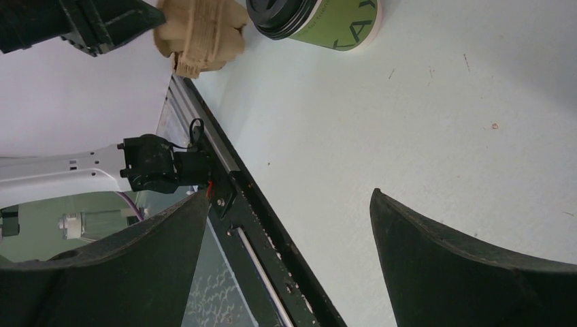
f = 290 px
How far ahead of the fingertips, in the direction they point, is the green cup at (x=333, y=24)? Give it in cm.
Around 17.3 cm.
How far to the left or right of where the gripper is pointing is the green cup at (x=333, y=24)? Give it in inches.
1.5 in to the right.
